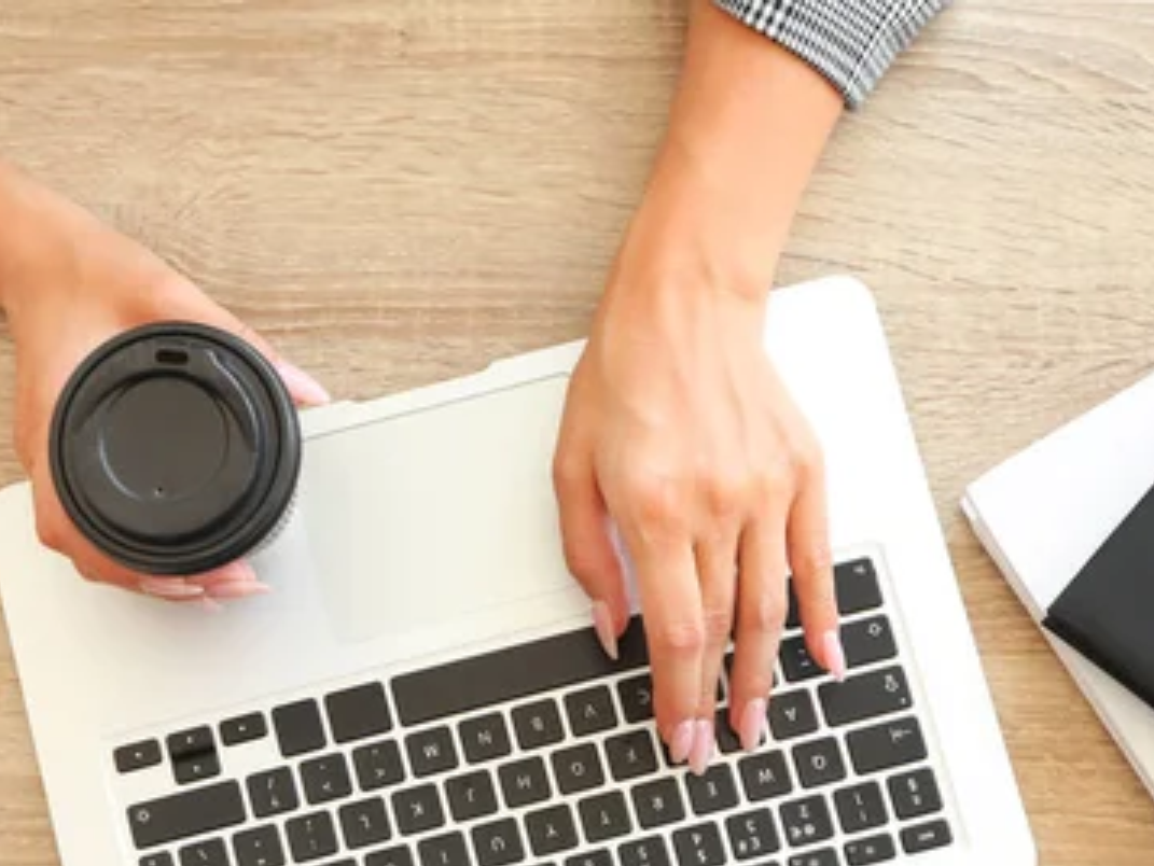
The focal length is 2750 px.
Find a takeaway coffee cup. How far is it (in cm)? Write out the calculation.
Location: (176, 450)
Endpoints: (85, 360), (269, 541)
Span in the image = √((269 - 85)² + (541 - 360)²) = 258 px
Physical span ≈ 8.3 cm
Depth = focal length × physical span / span in the image = 2750 × 8.3 / 258 = 88.5 cm
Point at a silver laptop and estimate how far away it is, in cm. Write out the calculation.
Location: (502, 783)
Endpoints: (66, 861), (987, 706)
Span in the image = √((987 - 66)² + (861 - 706)²) = 934 px
Physical span ≈ 32.9 cm
Depth = focal length × physical span / span in the image = 2750 × 32.9 / 934 = 96.9 cm
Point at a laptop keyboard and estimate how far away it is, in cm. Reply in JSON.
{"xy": [512, 812], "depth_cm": 96.8}
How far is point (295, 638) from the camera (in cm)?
97.5
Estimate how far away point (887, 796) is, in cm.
97.0
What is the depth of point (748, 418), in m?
0.973
